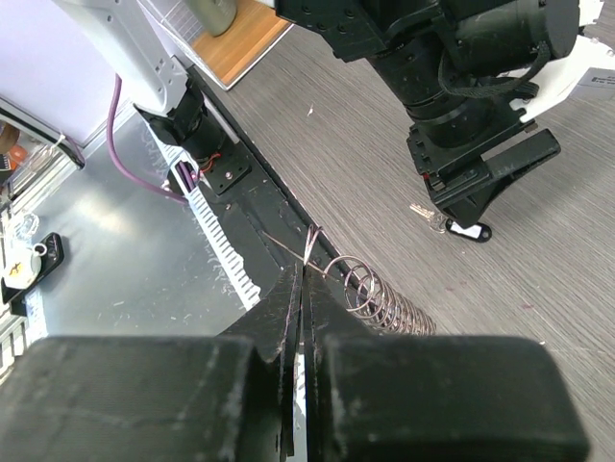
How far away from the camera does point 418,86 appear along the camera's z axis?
254 mm

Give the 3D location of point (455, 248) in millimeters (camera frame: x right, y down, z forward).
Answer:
(159, 20, 406)

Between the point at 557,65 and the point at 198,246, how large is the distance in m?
0.474

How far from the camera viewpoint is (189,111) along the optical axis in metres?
0.522

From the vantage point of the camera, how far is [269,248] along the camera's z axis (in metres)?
0.507

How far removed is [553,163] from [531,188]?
35 mm

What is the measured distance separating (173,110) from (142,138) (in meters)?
0.274

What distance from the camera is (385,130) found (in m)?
0.501

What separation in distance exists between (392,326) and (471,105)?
229 millimetres

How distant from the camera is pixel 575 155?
1.279 ft

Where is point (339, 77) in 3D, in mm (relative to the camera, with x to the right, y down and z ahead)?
(47, -234, 573)

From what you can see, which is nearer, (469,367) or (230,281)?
(469,367)

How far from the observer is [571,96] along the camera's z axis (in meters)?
0.412

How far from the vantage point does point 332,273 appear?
0.457 m

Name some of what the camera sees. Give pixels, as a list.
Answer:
- keyring (470, 231)

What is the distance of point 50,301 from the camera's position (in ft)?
2.167

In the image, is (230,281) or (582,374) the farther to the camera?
(230,281)

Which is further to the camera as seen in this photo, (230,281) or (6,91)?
(6,91)
